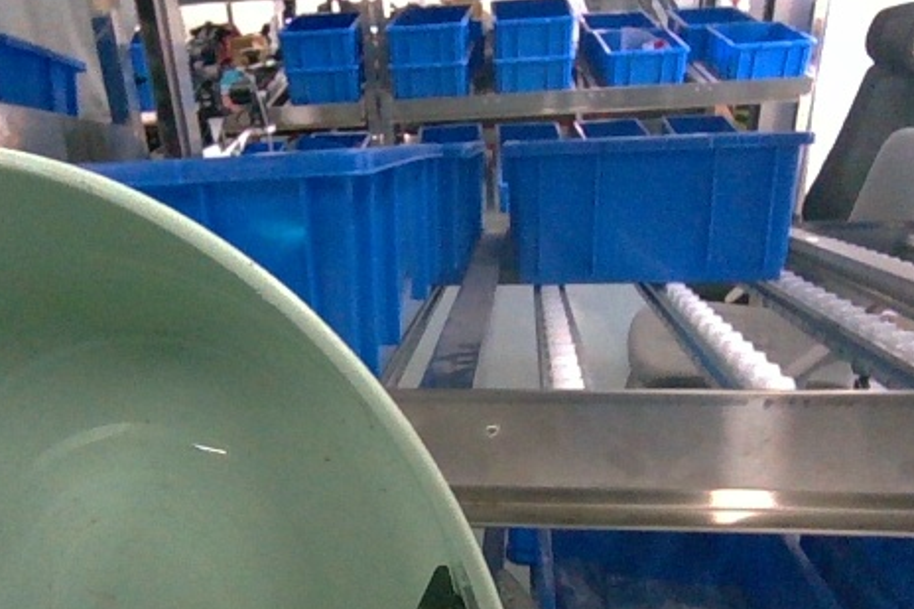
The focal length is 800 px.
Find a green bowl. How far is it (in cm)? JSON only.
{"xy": [103, 533], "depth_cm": 12.0}
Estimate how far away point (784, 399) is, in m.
0.50
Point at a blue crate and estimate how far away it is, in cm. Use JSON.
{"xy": [611, 207], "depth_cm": 90.8}
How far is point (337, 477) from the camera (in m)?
0.10
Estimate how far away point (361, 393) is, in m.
0.07
